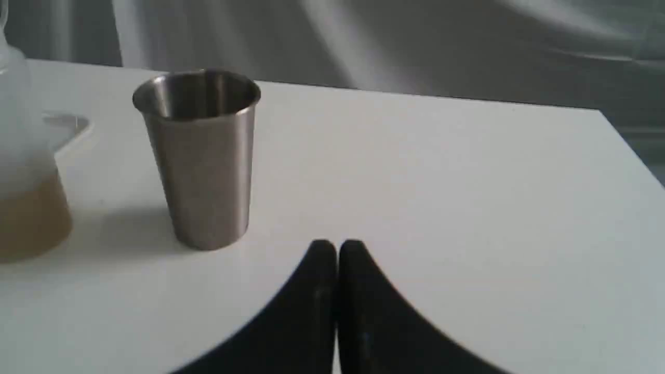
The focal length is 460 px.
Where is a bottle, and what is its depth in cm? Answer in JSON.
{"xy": [26, 208], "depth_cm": 34.1}
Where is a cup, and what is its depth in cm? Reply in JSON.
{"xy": [200, 155], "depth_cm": 32.3}
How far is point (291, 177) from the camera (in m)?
0.48
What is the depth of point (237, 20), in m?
1.16
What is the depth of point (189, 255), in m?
0.37
